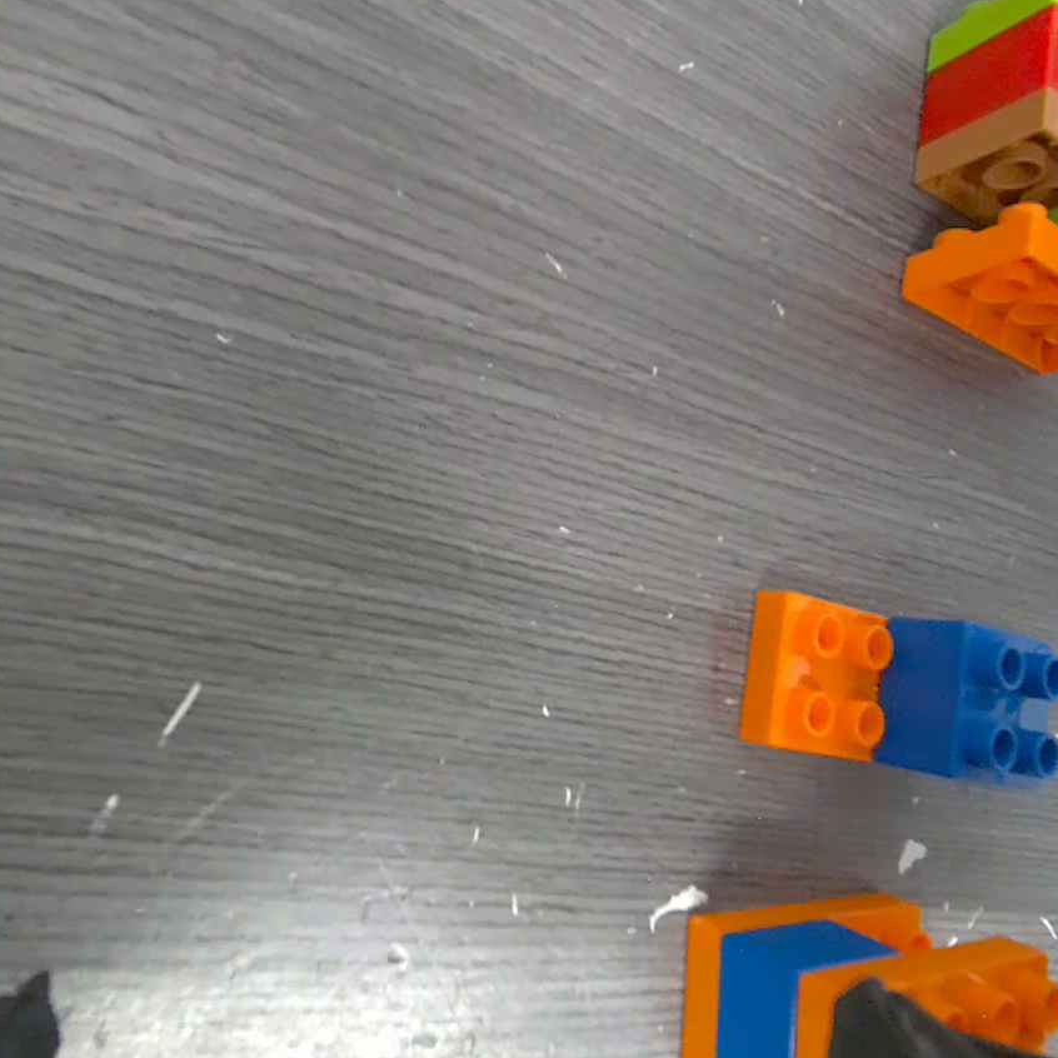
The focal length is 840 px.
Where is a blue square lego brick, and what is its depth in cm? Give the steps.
Pixel: (971, 679)
Edges: (881, 690), (1047, 711)
Apparent size = sqrt((1047 - 881)^2 + (711 - 690)^2) = 167 px
Actual size ≈ 3.7 cm
Distance = focal length * actual size / apparent size = 840 * 3.7 / 167 = 18.6 cm
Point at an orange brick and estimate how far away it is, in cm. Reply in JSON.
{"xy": [987, 987], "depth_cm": 16.1}
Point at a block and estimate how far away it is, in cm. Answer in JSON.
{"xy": [821, 648], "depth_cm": 18.1}
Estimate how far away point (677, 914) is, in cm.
17.9
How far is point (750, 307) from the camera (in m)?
0.190
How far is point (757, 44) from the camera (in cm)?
19.2
